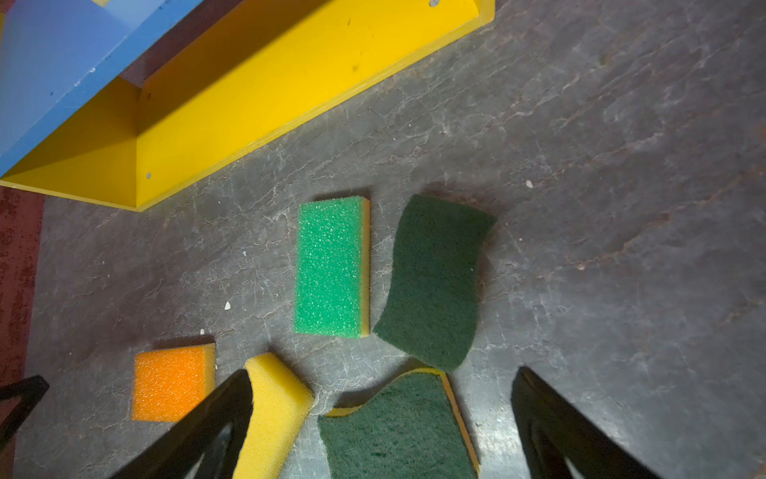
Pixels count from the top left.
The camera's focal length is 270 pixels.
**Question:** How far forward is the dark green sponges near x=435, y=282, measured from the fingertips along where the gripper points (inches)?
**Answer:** About 3.9 in

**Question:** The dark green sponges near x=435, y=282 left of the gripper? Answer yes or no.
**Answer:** No

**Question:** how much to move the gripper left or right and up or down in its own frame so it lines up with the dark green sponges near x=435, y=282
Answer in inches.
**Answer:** Right by 1.7 in and down by 1.2 in

